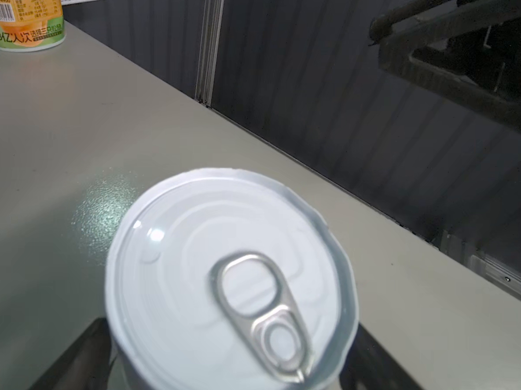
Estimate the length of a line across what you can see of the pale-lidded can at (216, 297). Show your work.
True size ≈ 7.2 cm
Endpoints: (107, 313), (353, 278)
Size in the image = sqrt((353 - 107)^2 + (313 - 278)^2) = 248 px
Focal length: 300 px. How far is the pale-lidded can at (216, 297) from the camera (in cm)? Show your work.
Distance = focal length * true size / size in the image = 300 * 7.2 / 248 = 8.7 cm
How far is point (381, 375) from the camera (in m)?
0.069
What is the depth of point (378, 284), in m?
0.164
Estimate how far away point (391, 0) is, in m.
0.557
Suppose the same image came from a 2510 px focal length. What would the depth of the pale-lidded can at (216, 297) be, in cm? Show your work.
Distance = focal length * true size / size in the image = 2510 * 7.2 / 248 = 72.9 cm
